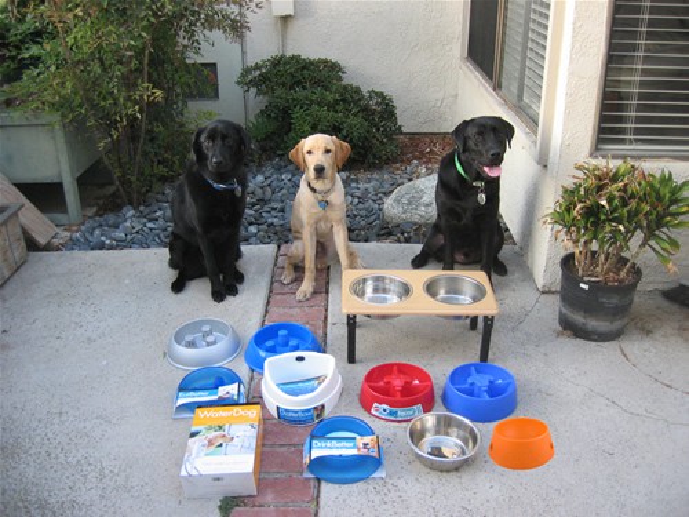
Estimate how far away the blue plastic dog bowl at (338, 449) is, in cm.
290.8
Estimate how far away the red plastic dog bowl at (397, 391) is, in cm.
330.5
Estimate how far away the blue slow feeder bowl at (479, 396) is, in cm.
328.3
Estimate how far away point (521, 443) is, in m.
2.939
